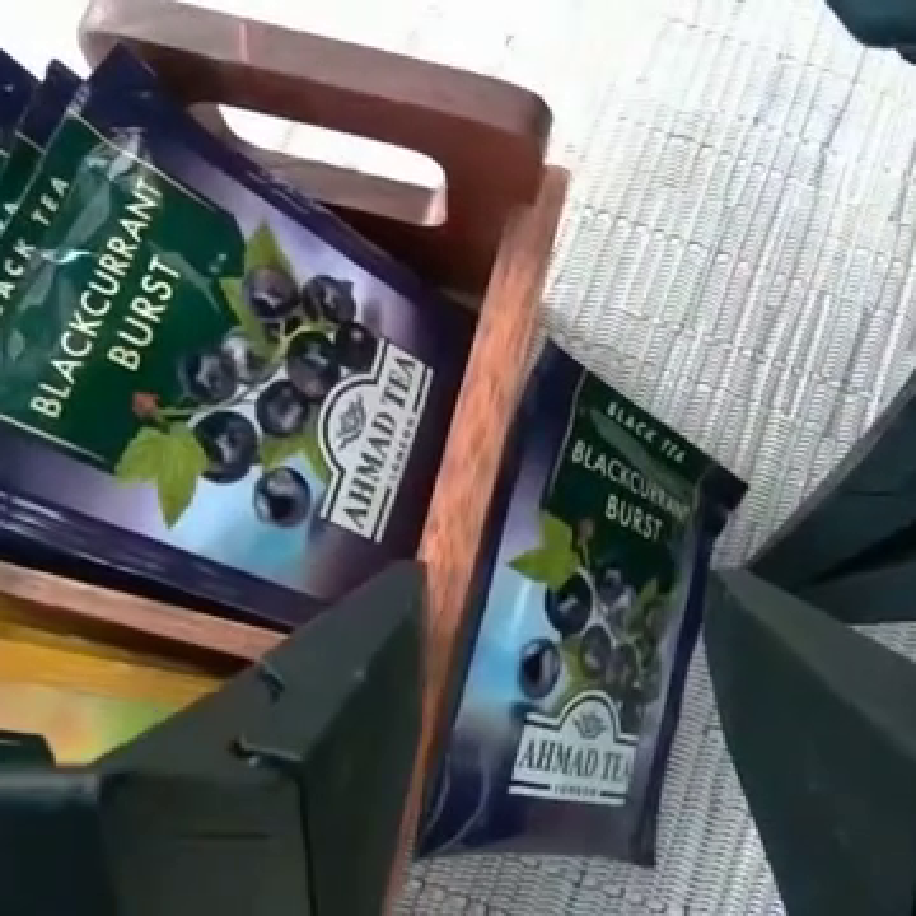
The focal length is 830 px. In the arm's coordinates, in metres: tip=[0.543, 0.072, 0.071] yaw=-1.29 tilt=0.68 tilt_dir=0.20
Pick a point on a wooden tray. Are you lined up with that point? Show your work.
Wooden tray: pixel (505, 332)
Going straight down, the gripper lands at: (565, 633)
Offset right in the image ≈ -0.011 m
Offset up in the image ≈ 0.041 m
Image right, in the arm's axes = (cos(yaw), sin(yaw)) = (cos(-1.29), sin(-1.29)) = (0.277, -0.961)
Image up, in the arm's axes = (-sin(yaw), cos(yaw)) = (0.961, 0.277)
Move = offset right * image right + offset up * image up = -0.011 * (0.277, -0.961) + 0.041 * (0.961, 0.277) = (0.036, 0.022) m
Goal = tip + move = (0.543, 0.072) + (0.036, 0.022) = (0.579, 0.094) m
Distance to move = sqrt(0.036^2 + 0.022^2) = 0.042 m
Lined up (within 0.02 m)? 0.042 >= 0.02, so no
